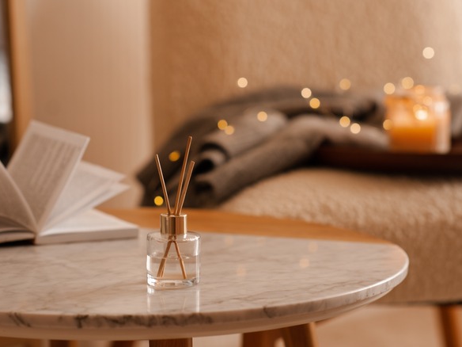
(1) Tell me the distance from the camera to pixel 0,92. No need to be exact. Write numbers in words.
Solution: six feet
(2) camera to the lit candle located at 418,120 longer than camera to the reed diffuser located at 174,239?
Solution: yes
(3) Determine whether pixel 362,40 or pixel 274,171 is closer to the camera.
Solution: pixel 274,171
(4) farther from camera: the reed stick located at 182,174 or the open book located at 19,197?
Solution: the open book
(5) How far does the camera sit from pixel 309,14? No need to be exact. Write numbers in words.
Solution: seven feet
